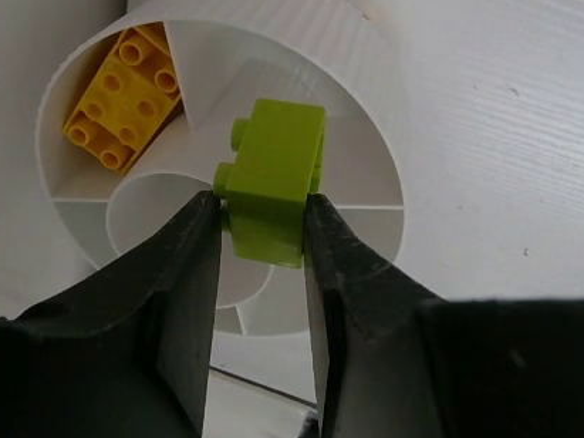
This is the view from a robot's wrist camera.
Question: Moving the orange lego at [131, 97] toward the lime-green lego at [265, 189]: is that a move to the left or to the right in this view?
Answer: right

Question: The round white divided container at [255, 23] doesn't move. Which way, right or left, does the orange lego at [131, 97] need to travel in the image to reach it?
Answer: right

Question: What is the depth of the orange lego at [131, 97] relative to the lime-green lego at [265, 189], as seen from the camera: closer or farther?
Answer: farther

Question: Looking at this image, if the gripper moves 15 cm forward, will the fingertips travel beyond the round white divided container at [255, 23]? Return a boolean.
Answer: true

Question: Using the round white divided container at [255, 23] as the anchor, which vertical direction in the image is the lime-green lego at [265, 189]? Answer up or down.
Answer: down

Question: Picture-wise, does getting the lime-green lego at [265, 189] to the orange lego at [131, 97] require moving it down or up?
Answer: up

